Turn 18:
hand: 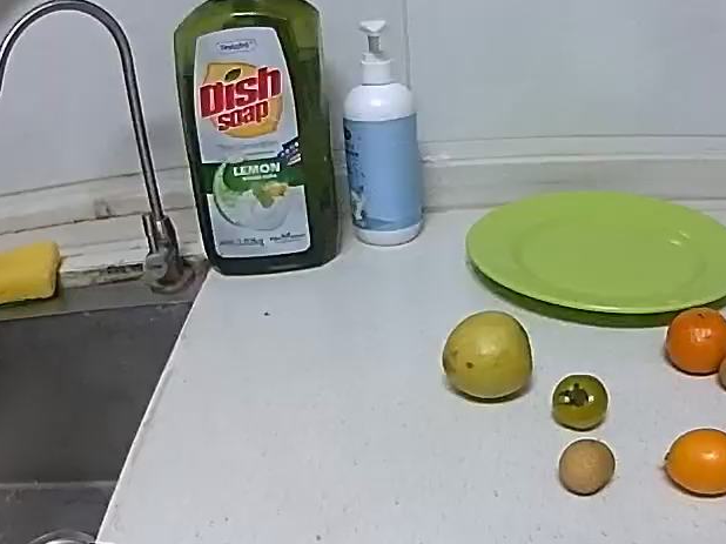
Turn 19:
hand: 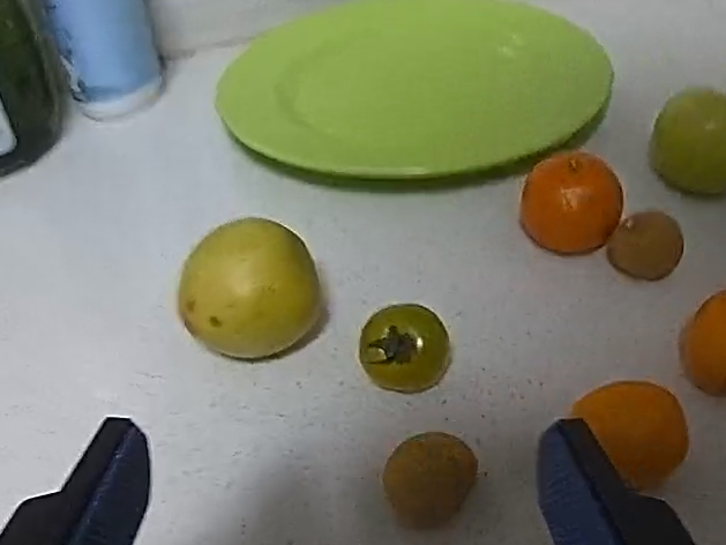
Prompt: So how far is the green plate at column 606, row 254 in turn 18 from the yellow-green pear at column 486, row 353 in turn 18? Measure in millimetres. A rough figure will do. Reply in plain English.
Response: The actual distance between the green plate at column 606, row 254 in turn 18 and the yellow-green pear at column 486, row 353 in turn 18 is close to 221 millimetres.

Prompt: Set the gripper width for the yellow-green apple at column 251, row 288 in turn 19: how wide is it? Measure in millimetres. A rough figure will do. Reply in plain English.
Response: Side to side, the width of the yellow-green apple at column 251, row 288 in turn 19 is about 50 millimetres.

